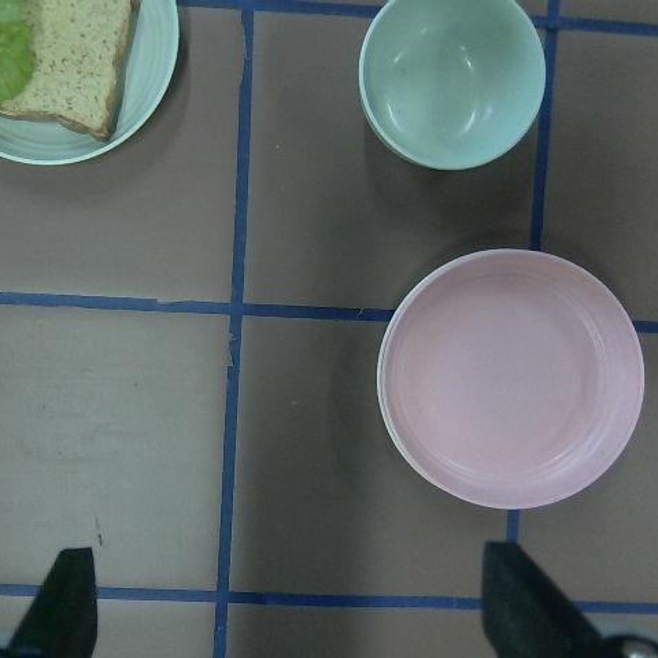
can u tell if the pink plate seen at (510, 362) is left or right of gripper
Right.
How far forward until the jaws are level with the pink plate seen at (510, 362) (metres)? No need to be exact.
~0.36 m.
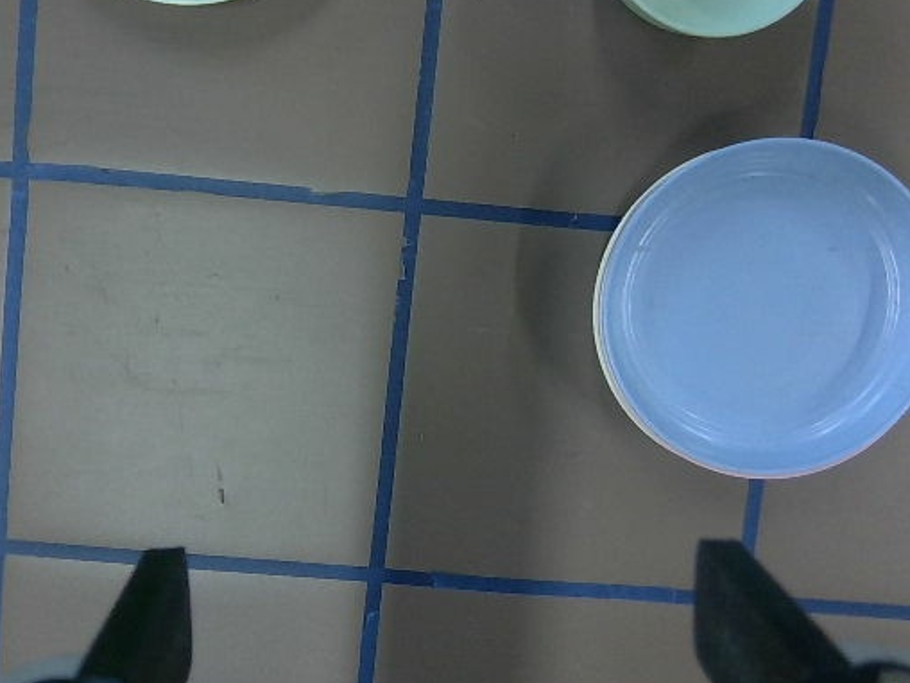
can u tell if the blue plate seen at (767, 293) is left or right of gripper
Right.
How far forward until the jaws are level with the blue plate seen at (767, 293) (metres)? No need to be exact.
~0.36 m.
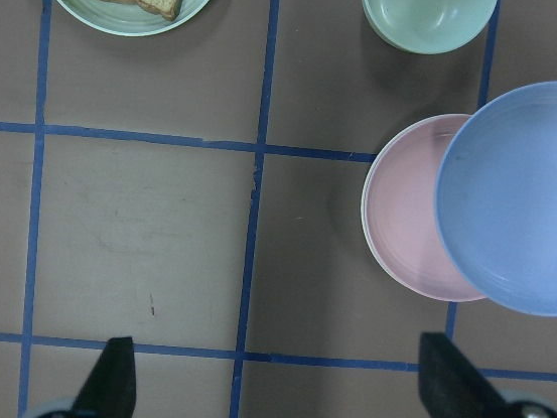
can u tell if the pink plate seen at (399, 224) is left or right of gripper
Right.
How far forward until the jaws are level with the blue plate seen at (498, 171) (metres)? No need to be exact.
~0.29 m.
